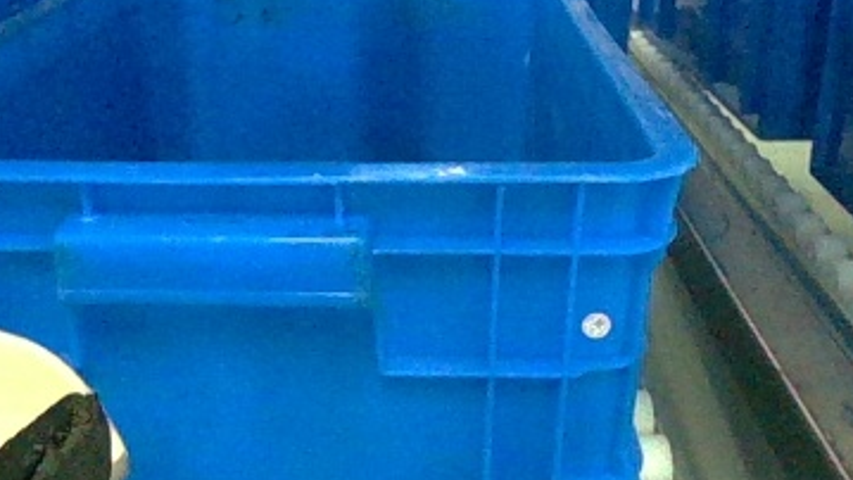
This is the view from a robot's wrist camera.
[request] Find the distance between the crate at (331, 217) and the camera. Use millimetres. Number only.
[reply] 314
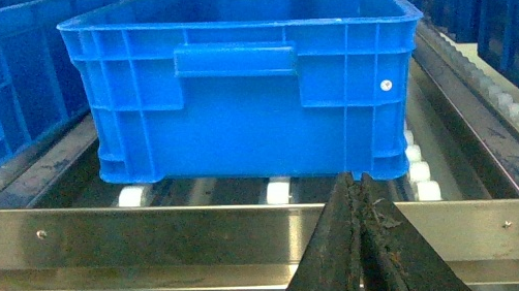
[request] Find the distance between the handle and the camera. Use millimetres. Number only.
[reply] 348
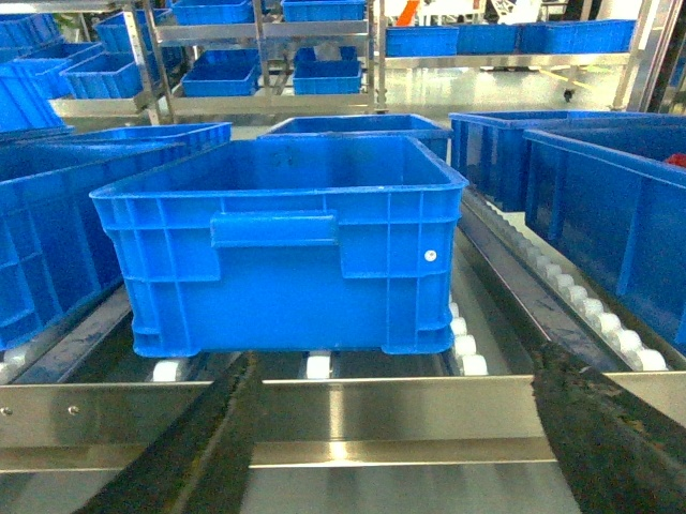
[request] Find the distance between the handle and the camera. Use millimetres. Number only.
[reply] 348
